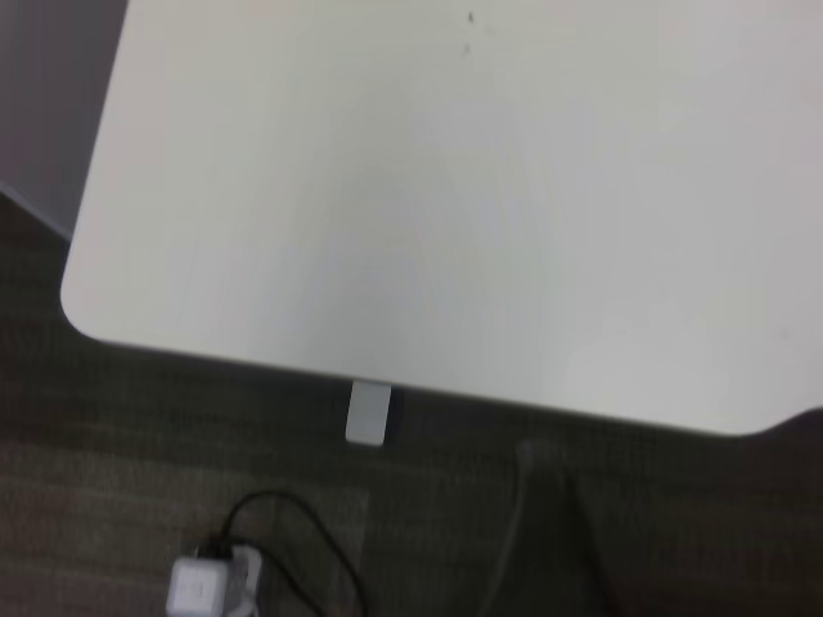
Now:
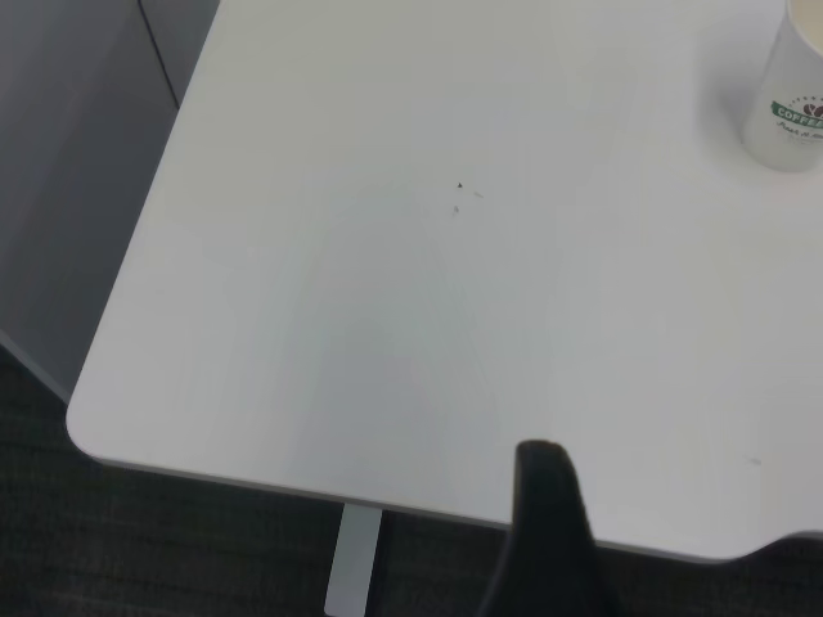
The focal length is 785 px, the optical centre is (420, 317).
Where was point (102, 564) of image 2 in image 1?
[129, 397]
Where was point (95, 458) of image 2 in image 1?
[95, 338]
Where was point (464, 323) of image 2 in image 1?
[476, 187]
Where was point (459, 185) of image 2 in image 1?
[470, 18]
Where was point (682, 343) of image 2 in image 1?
[713, 205]
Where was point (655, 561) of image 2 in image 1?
hidden
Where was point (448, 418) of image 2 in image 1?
[458, 293]
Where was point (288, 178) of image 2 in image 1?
[277, 17]
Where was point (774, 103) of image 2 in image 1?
out of view
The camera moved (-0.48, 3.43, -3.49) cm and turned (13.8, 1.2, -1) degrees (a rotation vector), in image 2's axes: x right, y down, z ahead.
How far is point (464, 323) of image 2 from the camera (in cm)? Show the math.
Same point in image 1: (476, 187)
Lens distortion: small
Corrected for the turn = (476, 187) rotated by (-13.8, -1.2, 1) degrees = (460, 378)
Disparity in y = 378 - 323 = 55 px
Pixels from centre = 378 - 317 = 61 px
Depth = (focal length · move down - pixels from centre · move ahead) / disparity = (785 · 3.43 - 61 · (-3.49)) / 55 = (2692.55 - (-212.89)) / 55 = 2905.44 / 55 = 52.8 cm
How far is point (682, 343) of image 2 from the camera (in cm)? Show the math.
Same point in image 1: (713, 205)
Lens distortion: small
Corrected for the turn = (713, 205) rotated by (-13.8, -1.2, 1) degrees = (693, 400)
Disparity in y = 400 - 343 = 57 px
Pixels from centre = 400 - 317 = 83 px
Depth = (focal length · move down - pixels from centre · move ahead) / disparity = (785 · 3.43 - 83 · (-3.49)) / 57 = (2692.55 - (-289.67)) / 57 = 2982.22 / 57 = 52.3 cm
